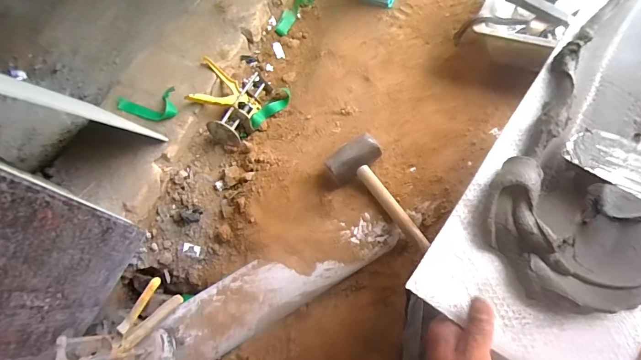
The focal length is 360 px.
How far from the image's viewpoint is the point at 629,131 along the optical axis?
389mm

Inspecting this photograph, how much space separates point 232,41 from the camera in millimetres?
896

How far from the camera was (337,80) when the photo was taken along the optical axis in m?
0.896

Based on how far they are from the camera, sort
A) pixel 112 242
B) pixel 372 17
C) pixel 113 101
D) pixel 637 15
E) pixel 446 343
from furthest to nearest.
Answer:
pixel 372 17 → pixel 113 101 → pixel 112 242 → pixel 637 15 → pixel 446 343

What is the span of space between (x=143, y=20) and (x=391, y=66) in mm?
672

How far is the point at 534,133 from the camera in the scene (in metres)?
0.387

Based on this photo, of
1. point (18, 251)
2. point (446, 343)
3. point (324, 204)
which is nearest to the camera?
point (446, 343)

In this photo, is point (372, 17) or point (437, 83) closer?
point (437, 83)

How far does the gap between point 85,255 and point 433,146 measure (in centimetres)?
69.8

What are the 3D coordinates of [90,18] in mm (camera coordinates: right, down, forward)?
(-642, -450, 1000)

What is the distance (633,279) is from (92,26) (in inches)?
49.44

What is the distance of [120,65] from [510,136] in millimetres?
938

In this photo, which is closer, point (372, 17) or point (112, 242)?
point (112, 242)

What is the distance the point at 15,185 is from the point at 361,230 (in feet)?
1.770

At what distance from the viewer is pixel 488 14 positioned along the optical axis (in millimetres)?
801

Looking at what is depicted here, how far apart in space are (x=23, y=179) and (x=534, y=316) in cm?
59.3

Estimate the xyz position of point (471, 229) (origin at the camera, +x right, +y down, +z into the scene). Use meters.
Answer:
(0.159, 0.052, 0.378)

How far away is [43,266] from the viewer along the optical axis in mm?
513

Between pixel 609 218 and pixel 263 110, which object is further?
pixel 263 110

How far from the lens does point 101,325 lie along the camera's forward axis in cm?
75.2

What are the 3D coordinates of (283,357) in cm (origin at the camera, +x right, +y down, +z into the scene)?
(-7.1, 34.2, 69.1)

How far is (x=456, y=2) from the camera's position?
0.980m

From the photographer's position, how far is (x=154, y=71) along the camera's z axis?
0.884 m
